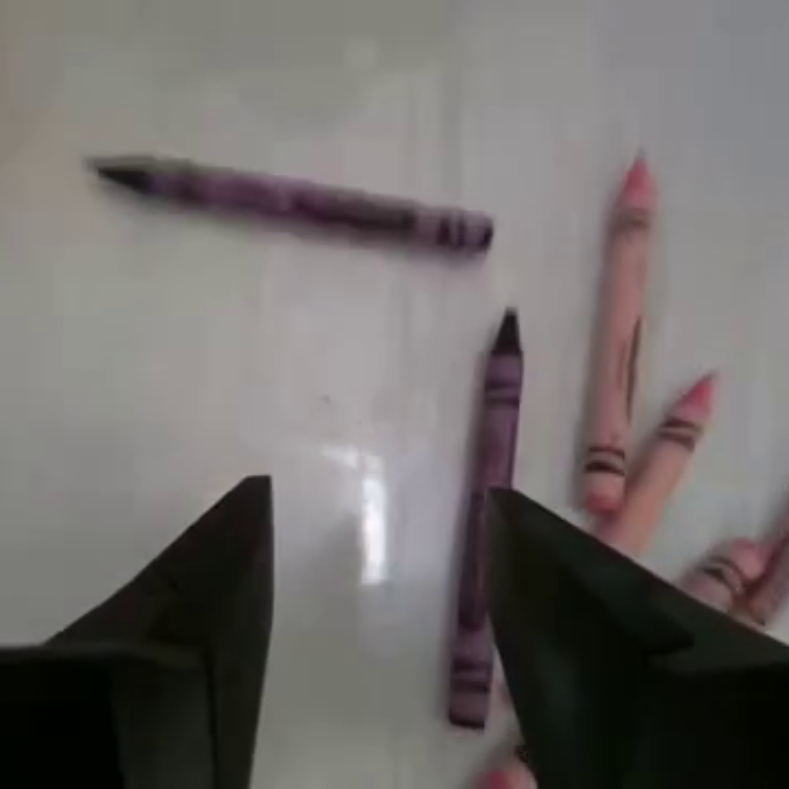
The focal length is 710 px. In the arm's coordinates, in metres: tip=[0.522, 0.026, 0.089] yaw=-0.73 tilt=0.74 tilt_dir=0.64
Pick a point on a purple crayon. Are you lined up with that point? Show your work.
Purple crayon: at (277, 198)
Where the gripper would land if lowered straight down: (330, 553)
Error right in the picture: about -0.014 m
Error up in the picture: about 0.079 m
Picture right, in the arm's axes = (cos(yaw), sin(yaw)) = (cos(-0.73), sin(-0.73)) = (0.745, -0.667)
Picture up, in the arm's axes = (-sin(yaw), cos(yaw)) = (0.667, 0.745)
Move = error right * picture right + error up * picture up = -0.014 * (0.745, -0.667) + 0.079 * (0.667, 0.745) = (0.042, 0.068) m
Goal = tip + move = (0.522, 0.026) + (0.042, 0.068) = (0.564, 0.094) m
Distance to move = sqrt(0.042^2 + 0.068^2) = 0.080 m
Lined up (within 0.02 m)? 0.080 >= 0.02, so no
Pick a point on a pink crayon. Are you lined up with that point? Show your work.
Pink crayon: at (632, 215)
Where the gripper would land if lowered straight down: (330, 553)
Error right in the picture: about 0.076 m
Error up in the picture: about 0.084 m
Picture right, in the arm's axes = (cos(yaw), sin(yaw)) = (cos(-0.73), sin(-0.73)) = (0.745, -0.667)
Picture up, in the arm's axes = (-sin(yaw), cos(yaw)) = (0.667, 0.745)
Move = error right * picture right + error up * picture up = 0.076 * (0.745, -0.667) + 0.084 * (0.667, 0.745) = (0.113, 0.012) m
Goal = tip + move = (0.522, 0.026) + (0.113, 0.012) = (0.635, 0.038) m
Distance to move = sqrt(0.113^2 + 0.012^2) = 0.114 m
Lined up (within 0.02 m)? 0.114 >= 0.02, so no
